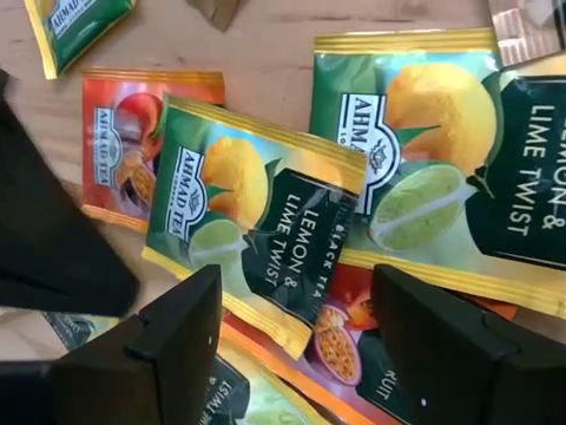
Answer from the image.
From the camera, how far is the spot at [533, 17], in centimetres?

Looks like 8.8cm.

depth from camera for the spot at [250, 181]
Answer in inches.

I'd estimate 4.7in.

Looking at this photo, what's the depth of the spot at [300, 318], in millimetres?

Approximately 118mm.

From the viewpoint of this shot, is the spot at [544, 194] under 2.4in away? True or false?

False.

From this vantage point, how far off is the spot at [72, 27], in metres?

I'd estimate 0.159m.

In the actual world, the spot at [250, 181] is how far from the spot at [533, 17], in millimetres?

It comes to 82mm.

